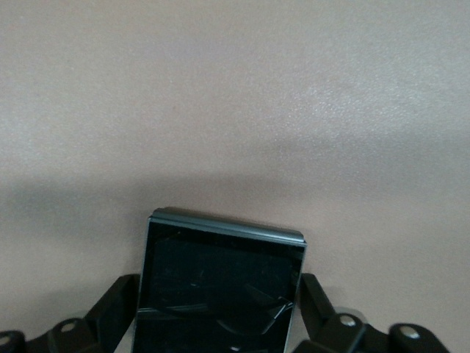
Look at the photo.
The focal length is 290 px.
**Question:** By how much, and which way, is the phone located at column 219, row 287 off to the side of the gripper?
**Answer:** right: 0.3 cm

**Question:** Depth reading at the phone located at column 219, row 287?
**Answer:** 12.8 cm

